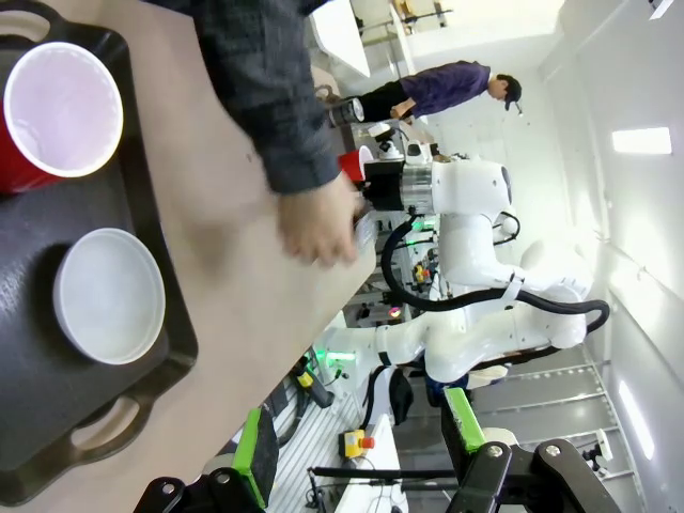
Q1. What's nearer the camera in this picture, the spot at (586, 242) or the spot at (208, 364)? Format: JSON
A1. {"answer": "spot at (208, 364)"}

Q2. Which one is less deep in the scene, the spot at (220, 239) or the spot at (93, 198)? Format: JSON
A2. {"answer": "spot at (93, 198)"}

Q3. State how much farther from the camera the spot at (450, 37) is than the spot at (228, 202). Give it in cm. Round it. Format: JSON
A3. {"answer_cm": 315}

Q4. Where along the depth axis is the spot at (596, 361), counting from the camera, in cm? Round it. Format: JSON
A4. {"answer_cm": 365}

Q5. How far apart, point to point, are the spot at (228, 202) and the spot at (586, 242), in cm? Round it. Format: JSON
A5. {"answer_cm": 443}

